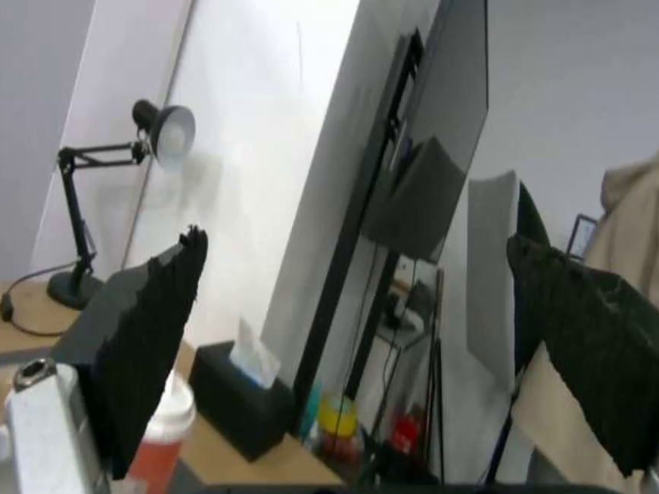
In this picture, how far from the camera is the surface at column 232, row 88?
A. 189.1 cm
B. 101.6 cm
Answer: B.
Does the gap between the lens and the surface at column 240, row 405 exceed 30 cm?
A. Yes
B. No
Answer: A.
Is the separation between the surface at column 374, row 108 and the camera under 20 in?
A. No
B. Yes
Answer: A.
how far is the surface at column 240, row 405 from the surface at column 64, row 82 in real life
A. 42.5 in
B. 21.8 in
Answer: A.
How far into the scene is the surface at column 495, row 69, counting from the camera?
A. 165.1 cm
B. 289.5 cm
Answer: B.
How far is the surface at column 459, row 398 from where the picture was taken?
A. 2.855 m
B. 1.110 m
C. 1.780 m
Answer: A.
